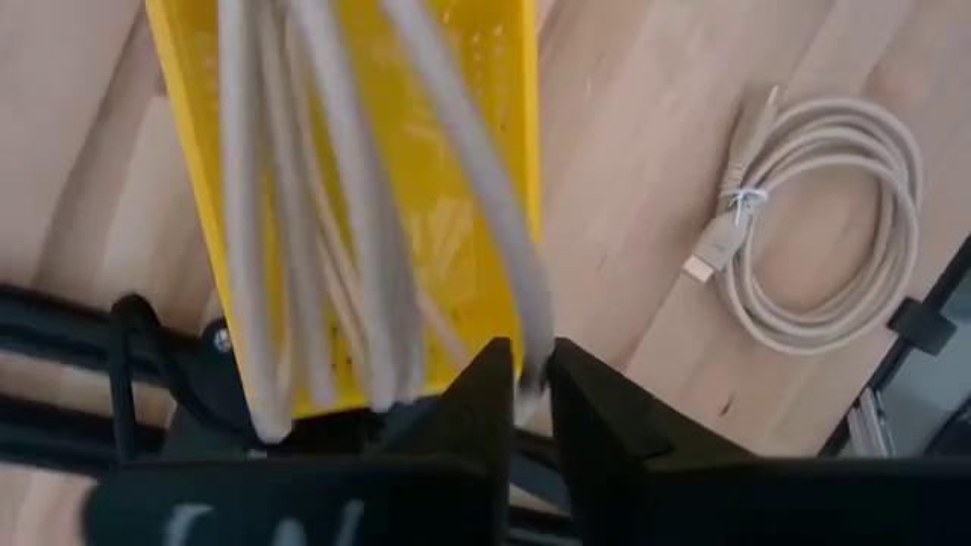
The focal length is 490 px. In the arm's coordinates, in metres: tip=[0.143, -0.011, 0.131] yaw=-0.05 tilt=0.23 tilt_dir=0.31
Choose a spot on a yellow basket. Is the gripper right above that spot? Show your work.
Yellow basket: pixel (487, 25)
Spot straight below the gripper: (451, 246)
Error right in the image ≈ 0.012 m
Error up in the image ≈ 0.091 m
Image right, in the arm's axes = (cos(yaw), sin(yaw)) = (cos(-0.05), sin(-0.05)) = (0.999, -0.050)
Image up, in the arm's axes = (-sin(yaw), cos(yaw)) = (0.050, 0.999)
Move = error right * image right + error up * image up = 0.012 * (0.999, -0.050) + 0.091 * (0.050, 0.999) = (0.017, 0.090) m
Target = tip + move = (0.143, -0.011) + (0.017, 0.090) = (0.160, 0.079) m
Distance to move = sqrt(0.017^2 + 0.090^2) = 0.092 m
Lined up (within 0.02 m)? 0.092 >= 0.02, so no
